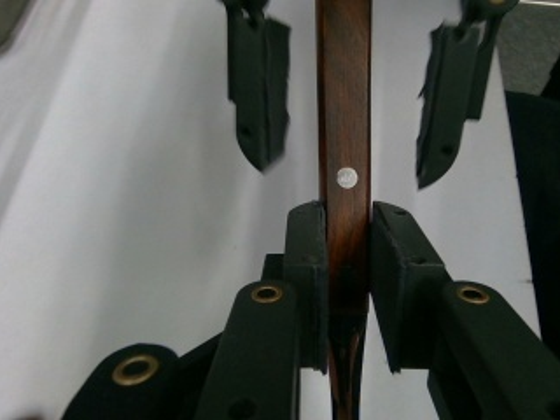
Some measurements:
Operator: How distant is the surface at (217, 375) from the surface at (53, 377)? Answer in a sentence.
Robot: The direct distance between the surface at (53, 377) and the surface at (217, 375) works out to 13.7cm.
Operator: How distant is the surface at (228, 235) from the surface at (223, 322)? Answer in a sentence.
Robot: The direct distance between the surface at (223, 322) and the surface at (228, 235) works out to 3.8cm.
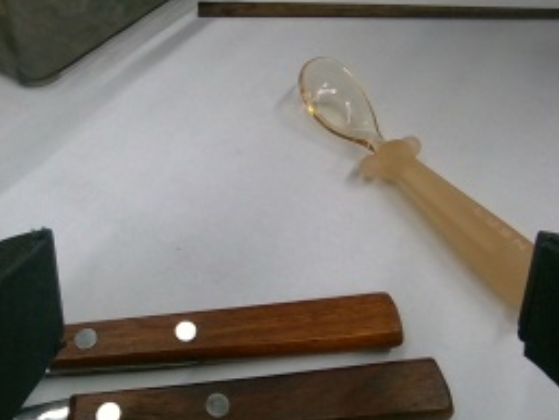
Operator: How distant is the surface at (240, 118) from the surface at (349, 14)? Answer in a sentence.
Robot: The direct distance between the surface at (349, 14) and the surface at (240, 118) works out to 11.1cm.
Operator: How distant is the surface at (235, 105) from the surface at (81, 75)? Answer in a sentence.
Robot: The direct distance between the surface at (81, 75) and the surface at (235, 105) works out to 7.3cm.
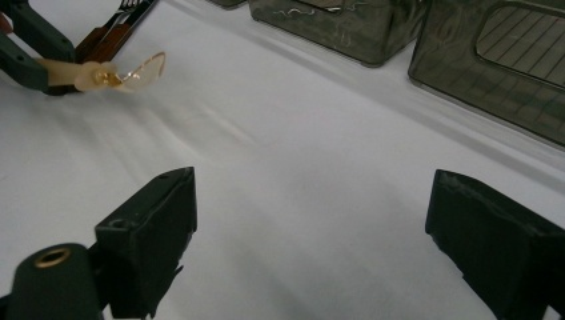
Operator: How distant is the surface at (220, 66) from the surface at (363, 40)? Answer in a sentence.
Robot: The direct distance between the surface at (363, 40) and the surface at (220, 66) works out to 11.4cm.
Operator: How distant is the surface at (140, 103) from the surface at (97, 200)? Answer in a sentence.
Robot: The direct distance between the surface at (97, 200) and the surface at (140, 103) works out to 8.6cm.
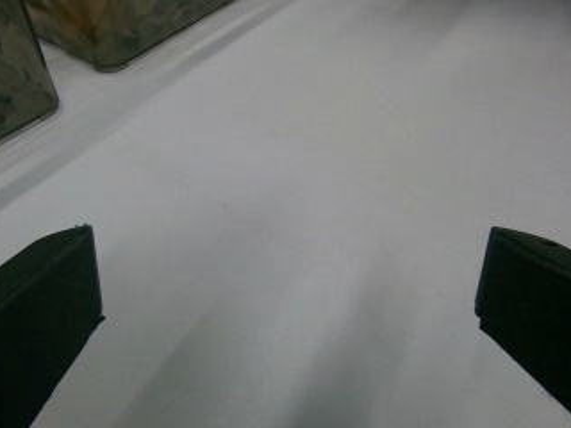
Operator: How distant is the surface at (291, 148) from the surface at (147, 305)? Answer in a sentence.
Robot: The direct distance between the surface at (147, 305) and the surface at (291, 148) works out to 9.8cm.
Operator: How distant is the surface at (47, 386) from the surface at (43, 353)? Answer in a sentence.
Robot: The direct distance between the surface at (43, 353) and the surface at (47, 386) works out to 0.6cm.
